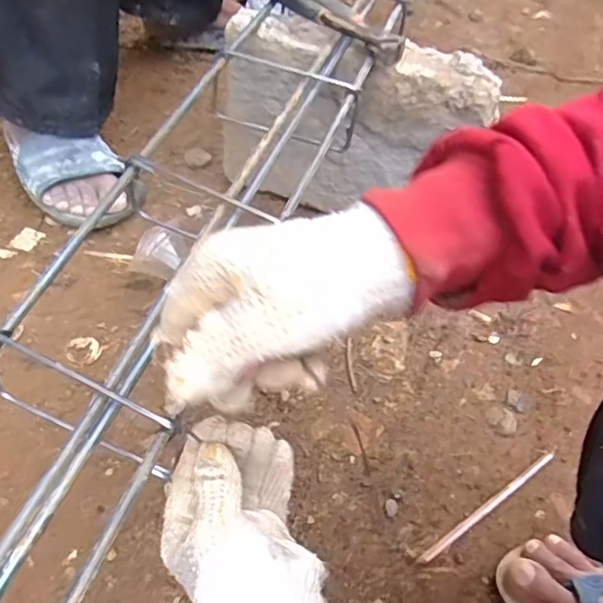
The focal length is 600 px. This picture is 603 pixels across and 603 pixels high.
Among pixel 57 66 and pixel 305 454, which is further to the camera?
pixel 57 66

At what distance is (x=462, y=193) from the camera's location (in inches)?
10.63

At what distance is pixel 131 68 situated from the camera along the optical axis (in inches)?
38.34

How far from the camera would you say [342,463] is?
54.8 centimetres

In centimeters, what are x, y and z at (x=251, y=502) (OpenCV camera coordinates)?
(-3.3, 13.3, 38.1)

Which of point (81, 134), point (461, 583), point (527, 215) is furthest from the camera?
point (81, 134)

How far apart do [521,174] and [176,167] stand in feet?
2.033

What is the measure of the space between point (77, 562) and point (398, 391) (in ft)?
1.109

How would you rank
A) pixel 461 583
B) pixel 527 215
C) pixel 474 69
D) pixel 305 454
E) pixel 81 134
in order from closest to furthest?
pixel 527 215 → pixel 461 583 → pixel 305 454 → pixel 474 69 → pixel 81 134

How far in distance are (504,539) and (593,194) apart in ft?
1.164

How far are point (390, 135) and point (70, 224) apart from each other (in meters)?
0.379

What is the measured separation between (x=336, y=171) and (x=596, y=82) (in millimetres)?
564

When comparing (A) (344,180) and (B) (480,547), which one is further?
(A) (344,180)

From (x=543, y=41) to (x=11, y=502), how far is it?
110.5 centimetres

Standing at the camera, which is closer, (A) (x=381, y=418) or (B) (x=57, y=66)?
(A) (x=381, y=418)

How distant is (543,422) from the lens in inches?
23.51

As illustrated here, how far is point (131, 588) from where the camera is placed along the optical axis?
45.6 cm

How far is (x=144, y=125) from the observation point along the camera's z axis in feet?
2.798

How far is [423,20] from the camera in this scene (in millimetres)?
1145

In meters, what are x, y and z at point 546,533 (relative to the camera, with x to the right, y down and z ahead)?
(0.219, 0.209, 0.523)

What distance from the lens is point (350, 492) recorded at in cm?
52.9

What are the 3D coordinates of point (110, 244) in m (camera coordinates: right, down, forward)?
(-0.227, -0.064, 0.713)

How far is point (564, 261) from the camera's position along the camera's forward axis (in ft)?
0.920
